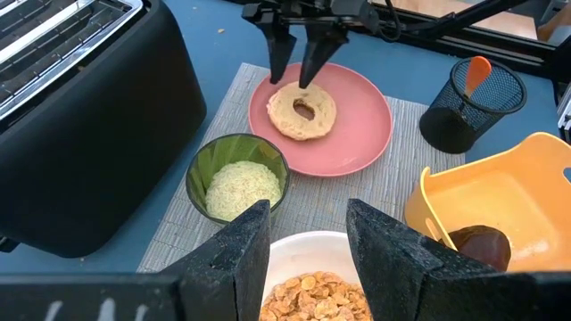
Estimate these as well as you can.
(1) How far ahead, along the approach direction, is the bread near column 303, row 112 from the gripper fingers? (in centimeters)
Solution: 32.5 cm
